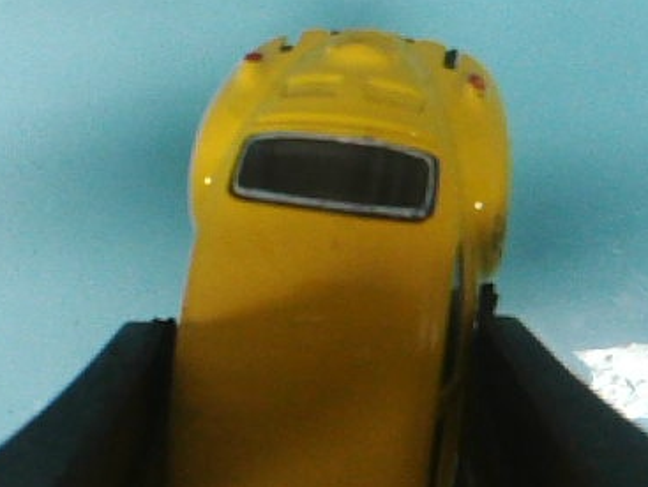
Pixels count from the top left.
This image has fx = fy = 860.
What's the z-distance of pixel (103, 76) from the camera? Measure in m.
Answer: 0.216 metres
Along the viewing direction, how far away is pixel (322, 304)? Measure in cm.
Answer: 10.7 centimetres
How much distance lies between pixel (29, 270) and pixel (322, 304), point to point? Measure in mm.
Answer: 137 millimetres
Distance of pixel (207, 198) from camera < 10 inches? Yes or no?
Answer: yes
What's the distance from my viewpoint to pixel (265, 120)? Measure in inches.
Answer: 4.5 inches
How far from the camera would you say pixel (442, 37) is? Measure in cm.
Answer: 20.7 centimetres
